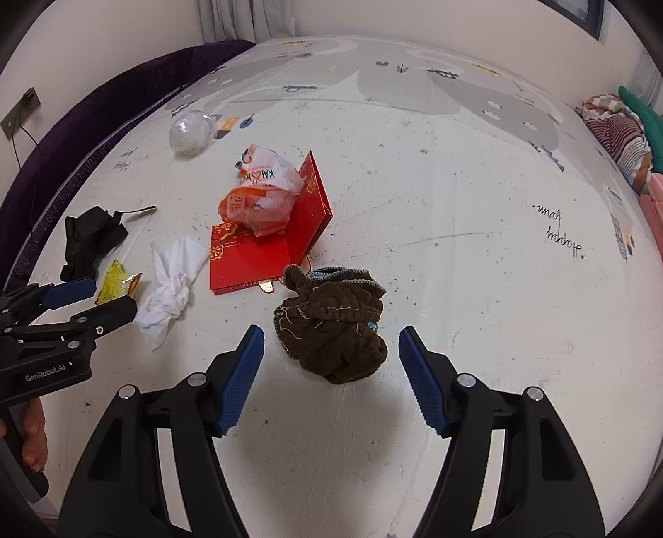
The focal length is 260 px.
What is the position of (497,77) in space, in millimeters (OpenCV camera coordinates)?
(608, -688, 580)

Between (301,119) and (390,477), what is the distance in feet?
1.503

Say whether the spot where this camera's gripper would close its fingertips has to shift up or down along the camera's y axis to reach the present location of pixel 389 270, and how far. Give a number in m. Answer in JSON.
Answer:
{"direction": "up", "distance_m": 0.033}

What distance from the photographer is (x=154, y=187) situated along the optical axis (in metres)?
0.308

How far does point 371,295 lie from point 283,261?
4.10 inches

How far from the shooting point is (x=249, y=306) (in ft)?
0.726

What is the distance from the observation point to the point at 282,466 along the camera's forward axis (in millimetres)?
154

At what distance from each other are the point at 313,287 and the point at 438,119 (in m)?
0.368

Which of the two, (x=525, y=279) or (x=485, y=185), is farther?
(x=485, y=185)

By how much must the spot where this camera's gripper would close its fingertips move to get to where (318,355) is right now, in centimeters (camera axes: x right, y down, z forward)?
(-0.9, 2.0, 2.5)

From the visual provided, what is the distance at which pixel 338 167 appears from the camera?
295 mm

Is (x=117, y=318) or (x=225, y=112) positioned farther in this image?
(x=225, y=112)

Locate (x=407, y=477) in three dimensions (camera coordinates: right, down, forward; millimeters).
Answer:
(61, 169, 144)

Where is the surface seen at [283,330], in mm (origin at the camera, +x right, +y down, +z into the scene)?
(-31, 42, 162)

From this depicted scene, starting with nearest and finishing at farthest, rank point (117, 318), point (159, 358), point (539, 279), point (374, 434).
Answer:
point (117, 318), point (374, 434), point (159, 358), point (539, 279)

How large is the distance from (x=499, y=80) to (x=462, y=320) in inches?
36.40

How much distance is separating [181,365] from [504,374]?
29.9cm

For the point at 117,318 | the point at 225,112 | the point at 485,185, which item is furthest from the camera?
the point at 225,112

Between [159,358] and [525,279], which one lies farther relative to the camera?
[525,279]

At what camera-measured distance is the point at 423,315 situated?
0.685 ft

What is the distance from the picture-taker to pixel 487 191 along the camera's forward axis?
27.2 cm

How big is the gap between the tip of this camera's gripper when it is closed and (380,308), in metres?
0.052

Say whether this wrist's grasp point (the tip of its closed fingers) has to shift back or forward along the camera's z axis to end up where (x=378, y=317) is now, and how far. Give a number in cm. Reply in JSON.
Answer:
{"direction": "forward", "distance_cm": 3.8}

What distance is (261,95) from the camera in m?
0.413

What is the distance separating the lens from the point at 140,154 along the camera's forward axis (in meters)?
0.370

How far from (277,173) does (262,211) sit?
0.034m

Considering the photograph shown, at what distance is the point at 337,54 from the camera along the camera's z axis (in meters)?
0.582
